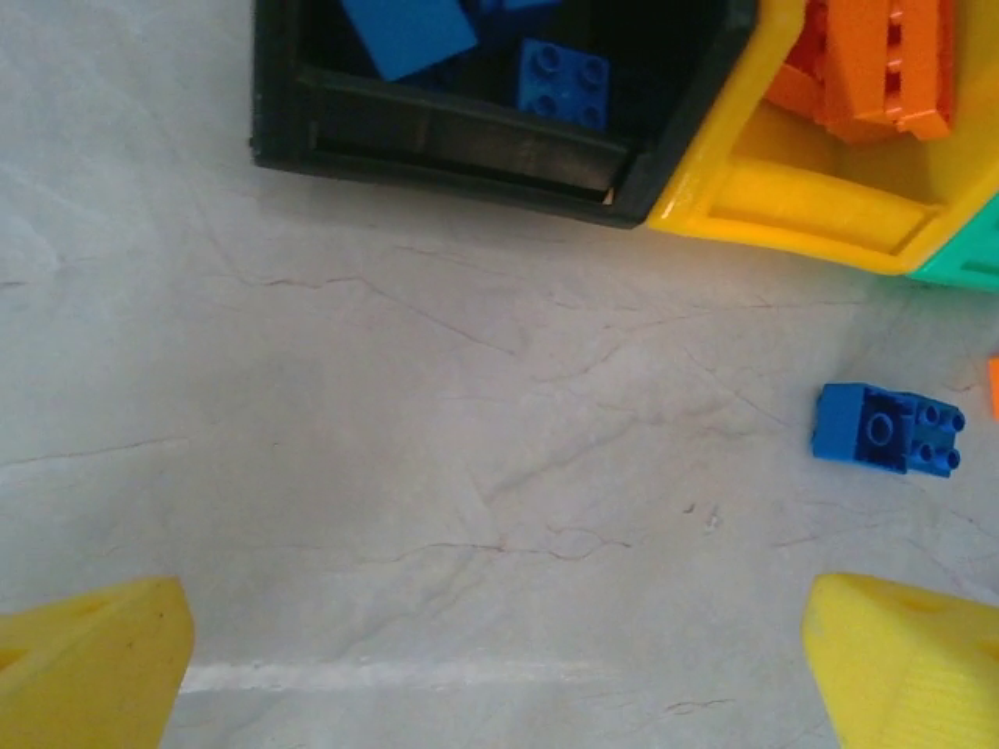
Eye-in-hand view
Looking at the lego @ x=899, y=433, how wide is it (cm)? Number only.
3.2
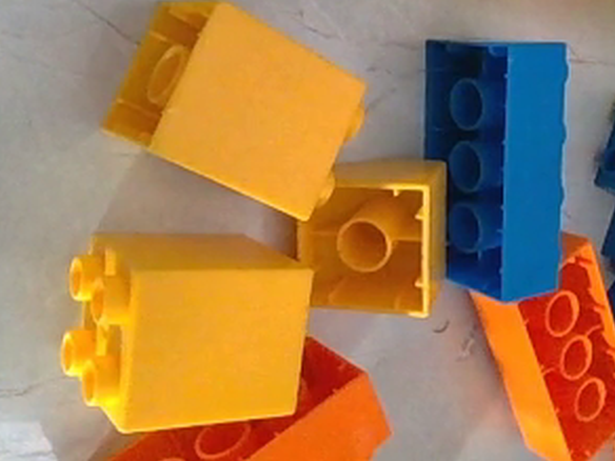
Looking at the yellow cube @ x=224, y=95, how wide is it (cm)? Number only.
3.1
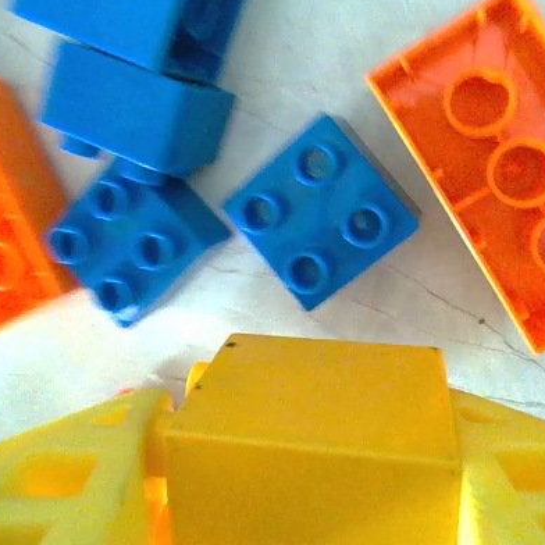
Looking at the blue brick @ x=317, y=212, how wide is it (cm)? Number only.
3.0
